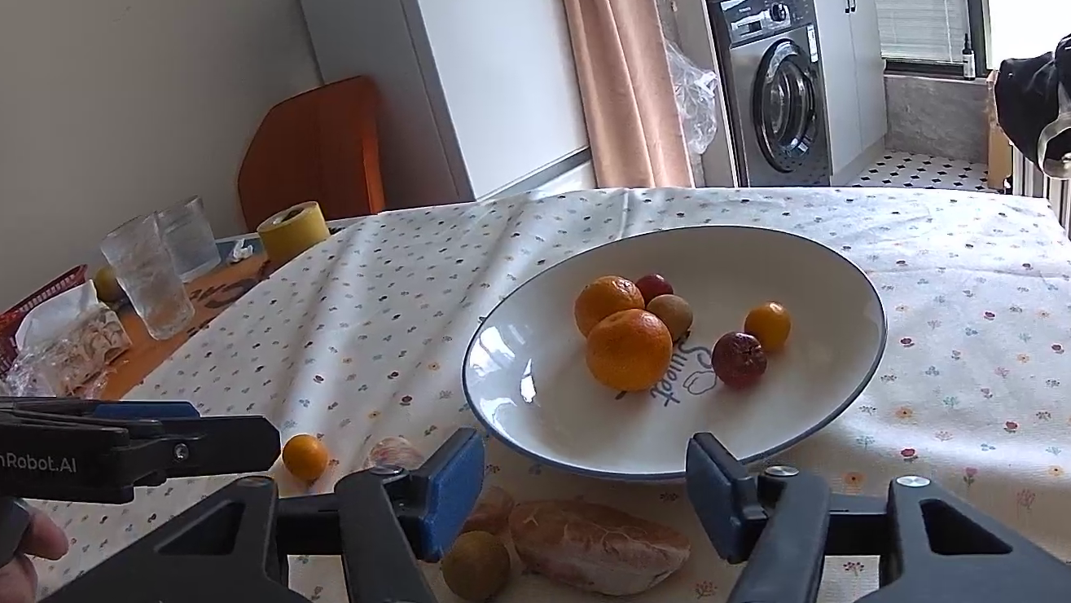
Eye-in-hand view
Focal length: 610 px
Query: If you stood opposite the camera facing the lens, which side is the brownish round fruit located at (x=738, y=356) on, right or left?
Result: left
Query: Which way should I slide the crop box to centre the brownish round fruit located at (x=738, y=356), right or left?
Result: right
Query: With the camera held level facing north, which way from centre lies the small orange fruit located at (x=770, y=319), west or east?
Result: east
